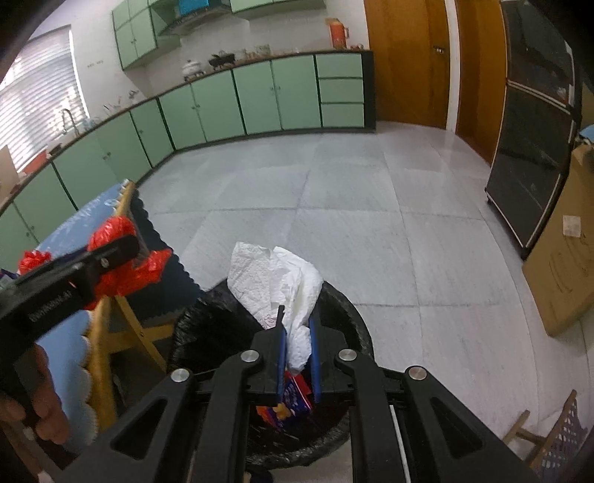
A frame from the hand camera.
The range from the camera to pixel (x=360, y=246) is 86.1 centimeters.
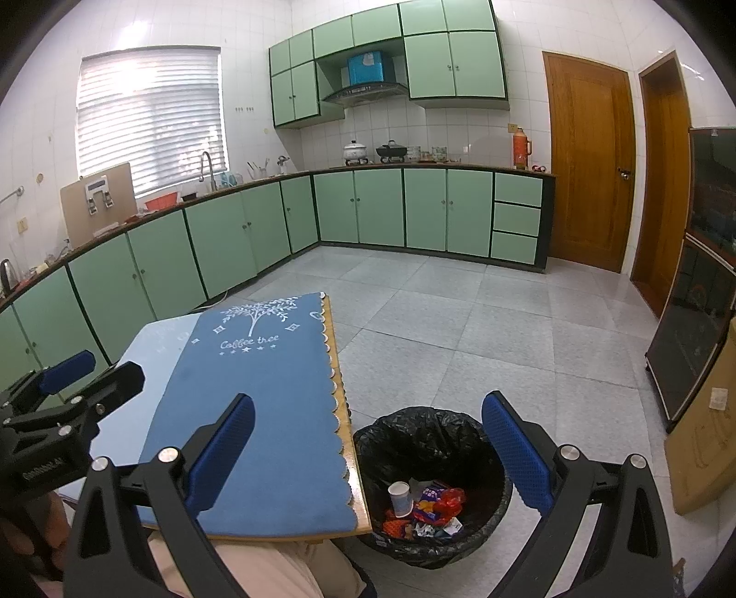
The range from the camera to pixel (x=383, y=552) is 34.8 centimeters.
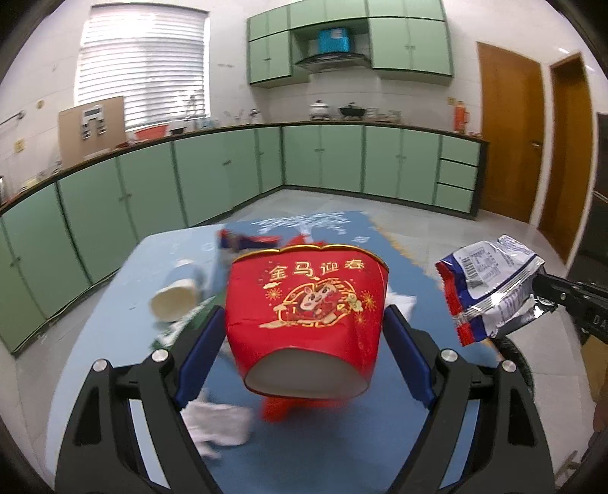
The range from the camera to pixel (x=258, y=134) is 208.5 centimeters.
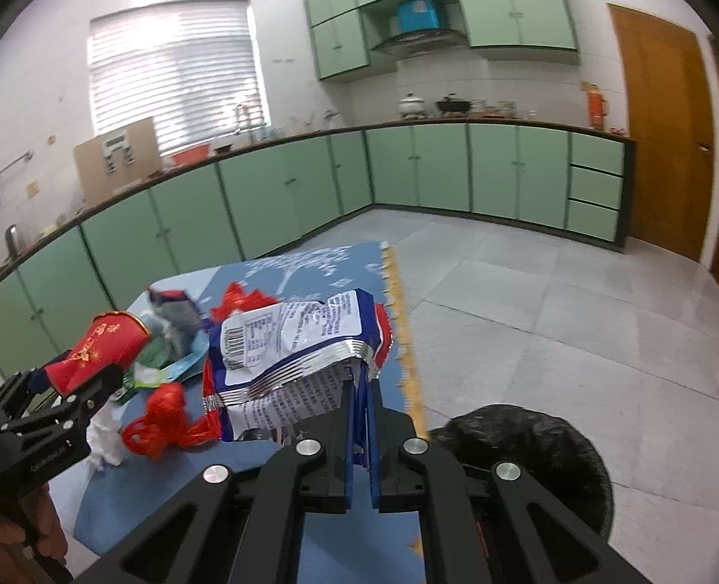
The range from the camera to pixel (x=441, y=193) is 221.9 centimeters.
